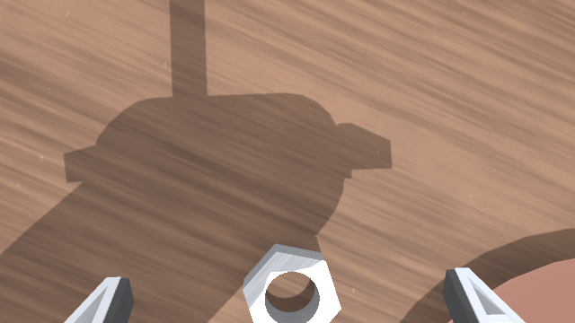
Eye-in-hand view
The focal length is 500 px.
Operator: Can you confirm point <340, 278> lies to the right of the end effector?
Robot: Yes
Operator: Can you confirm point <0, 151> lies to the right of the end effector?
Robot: No
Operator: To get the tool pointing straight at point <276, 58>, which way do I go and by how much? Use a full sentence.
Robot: To face point <276, 58> head-on, the hand should translate 3 mm left and 17 mm up.
